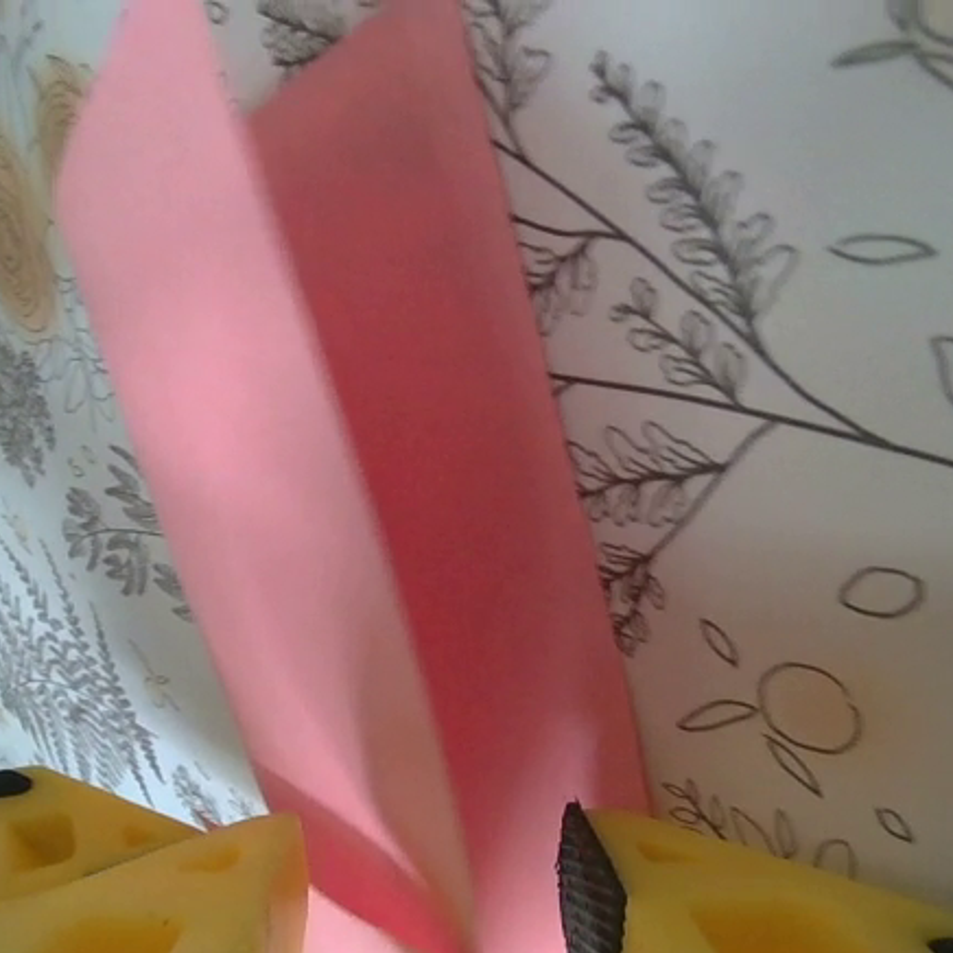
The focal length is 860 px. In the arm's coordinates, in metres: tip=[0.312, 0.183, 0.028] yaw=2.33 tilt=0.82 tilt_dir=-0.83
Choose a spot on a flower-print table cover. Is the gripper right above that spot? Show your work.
Flower-print table cover: at (831, 326)
Going straight down, the gripper lands at: (491, 811)
Error right in the picture ≈ 0.025 m
Error up in the picture ≈ 0.058 m
Picture right, in the arm's axes = (cos(yaw), sin(yaw)) = (cos(2.33), sin(2.33)) = (-0.688, 0.725)
Picture up, in the arm's axes = (-sin(yaw), cos(yaw)) = (-0.725, -0.688)
Move = error right · picture right + error up · picture up = 0.025 · (-0.688, 0.725) + 0.058 · (-0.725, -0.688) = (-0.059, -0.022) m
Goal = tip + move = (0.312, 0.183) + (-0.059, -0.022) = (0.253, 0.161) m
Length of the move = √((-0.059)² + (-0.022)²) = 0.063 m
Lined up (within 0.02 m)? 0.063 ≥ 0.02, so no
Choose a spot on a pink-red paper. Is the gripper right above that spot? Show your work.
Pink-red paper: at (302, 278)
Going straight down, the gripper lands at: (491, 811)
Error right in the picture ≈ -0.027 m
Error up in the picture ≈ 0.057 m
Picture right, in the arm's axes = (cos(yaw), sin(yaw)) = (cos(2.33), sin(2.33)) = (-0.688, 0.725)
Picture up, in the arm's axes = (-sin(yaw), cos(yaw)) = (-0.725, -0.688)
Move = error right · picture right + error up · picture up = -0.027 · (-0.688, 0.725) + 0.057 · (-0.725, -0.688) = (-0.023, -0.059) m
Goal = tip + move = (0.312, 0.183) + (-0.023, -0.059) = (0.289, 0.124) m
Length of the move = √((-0.023)² + (-0.059)²) = 0.063 m
Lined up (within 0.02 m)? 0.063 ≥ 0.02, so no
